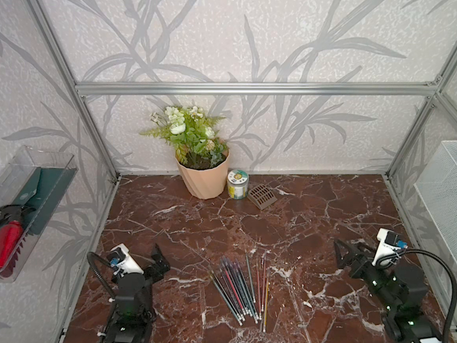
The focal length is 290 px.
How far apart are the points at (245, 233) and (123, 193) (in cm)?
52.7
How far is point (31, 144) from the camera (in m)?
0.799
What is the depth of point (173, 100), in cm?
101.4
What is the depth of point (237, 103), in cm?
102.8
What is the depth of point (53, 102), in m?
0.886
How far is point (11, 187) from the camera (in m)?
0.727
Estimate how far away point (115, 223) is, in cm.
107.8
